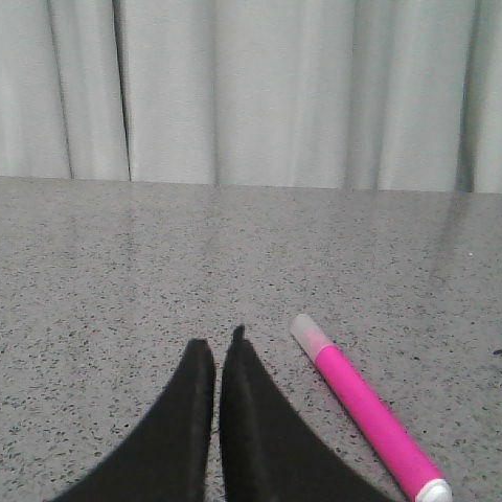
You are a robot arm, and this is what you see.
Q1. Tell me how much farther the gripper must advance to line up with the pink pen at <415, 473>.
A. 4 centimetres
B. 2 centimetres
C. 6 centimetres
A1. C

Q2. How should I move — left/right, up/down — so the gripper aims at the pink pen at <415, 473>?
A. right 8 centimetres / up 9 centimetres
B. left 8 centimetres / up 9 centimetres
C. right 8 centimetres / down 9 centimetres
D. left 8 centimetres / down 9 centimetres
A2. C

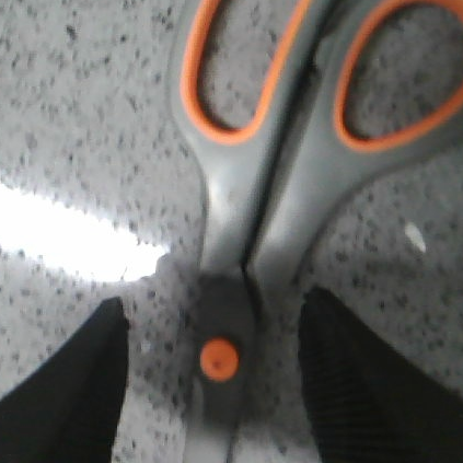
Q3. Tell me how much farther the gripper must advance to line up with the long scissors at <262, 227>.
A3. 3 centimetres

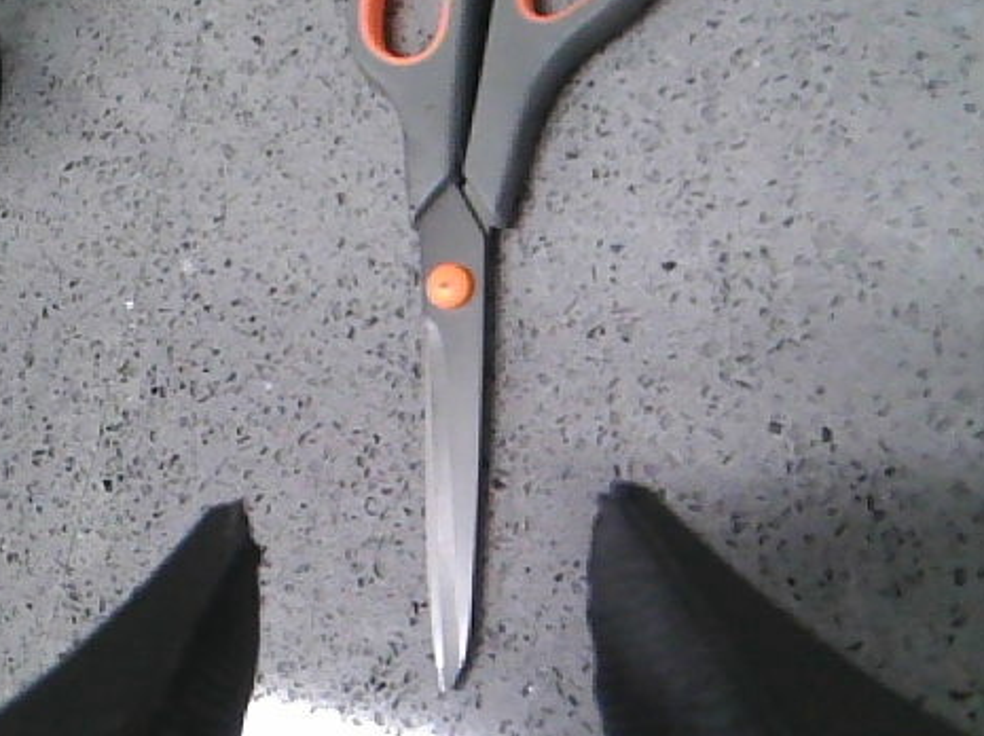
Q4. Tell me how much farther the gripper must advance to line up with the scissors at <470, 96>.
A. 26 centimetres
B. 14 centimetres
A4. B

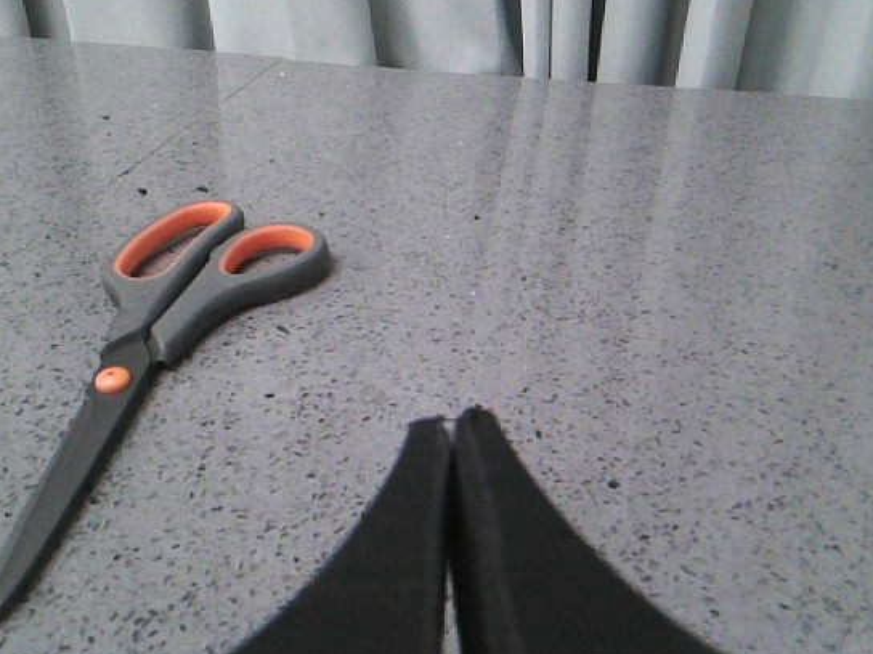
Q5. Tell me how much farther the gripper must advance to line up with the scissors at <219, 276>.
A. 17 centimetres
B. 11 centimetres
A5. A

